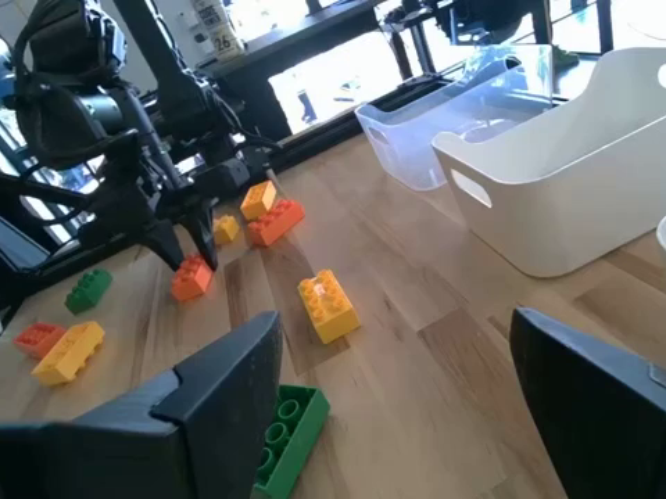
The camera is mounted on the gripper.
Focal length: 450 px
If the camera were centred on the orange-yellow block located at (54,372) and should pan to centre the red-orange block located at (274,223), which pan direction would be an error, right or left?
Left.
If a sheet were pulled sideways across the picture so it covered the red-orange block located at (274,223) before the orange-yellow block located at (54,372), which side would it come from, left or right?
Right.
